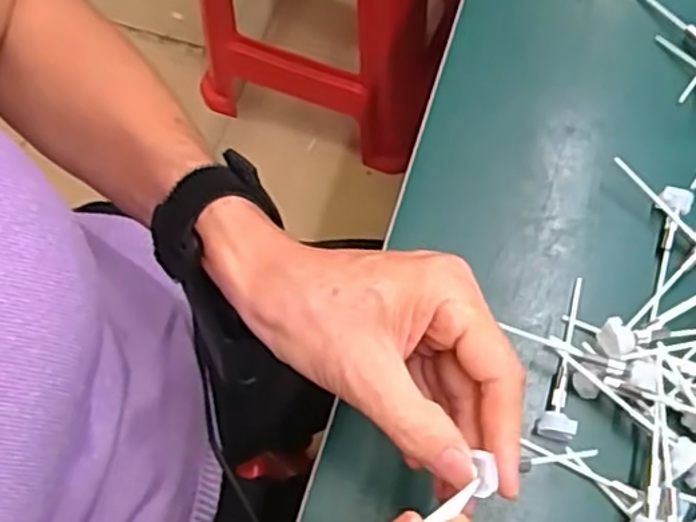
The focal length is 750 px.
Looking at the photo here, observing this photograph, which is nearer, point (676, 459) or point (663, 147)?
point (676, 459)

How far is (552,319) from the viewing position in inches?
15.27

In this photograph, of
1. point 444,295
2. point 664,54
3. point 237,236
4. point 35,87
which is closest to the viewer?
point 444,295

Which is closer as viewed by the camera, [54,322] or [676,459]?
[54,322]

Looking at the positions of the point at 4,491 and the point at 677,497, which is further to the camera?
the point at 677,497

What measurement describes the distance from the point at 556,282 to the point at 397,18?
0.72 meters

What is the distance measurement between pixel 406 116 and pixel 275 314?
0.92 m

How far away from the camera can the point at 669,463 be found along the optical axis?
1.109 ft

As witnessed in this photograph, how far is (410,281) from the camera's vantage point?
26.9 centimetres

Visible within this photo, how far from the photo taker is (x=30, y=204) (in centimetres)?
29.1

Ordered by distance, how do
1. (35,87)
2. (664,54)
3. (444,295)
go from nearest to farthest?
(444,295) → (35,87) → (664,54)

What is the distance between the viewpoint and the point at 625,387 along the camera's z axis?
0.35 metres

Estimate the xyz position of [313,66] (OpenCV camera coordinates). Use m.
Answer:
(-0.050, -0.295, 1.161)

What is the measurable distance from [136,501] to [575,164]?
310mm

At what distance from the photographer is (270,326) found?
277 millimetres

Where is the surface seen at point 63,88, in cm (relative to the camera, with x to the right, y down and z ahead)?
(-13.0, -7.9, 35.9)

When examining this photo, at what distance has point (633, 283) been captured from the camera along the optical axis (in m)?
0.39

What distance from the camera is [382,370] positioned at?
0.874 feet

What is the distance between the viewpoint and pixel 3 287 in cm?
26.9

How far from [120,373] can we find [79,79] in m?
0.15

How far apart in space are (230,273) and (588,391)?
0.19 meters

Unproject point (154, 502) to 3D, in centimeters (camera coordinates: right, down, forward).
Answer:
(-10.6, 13.4, 41.4)
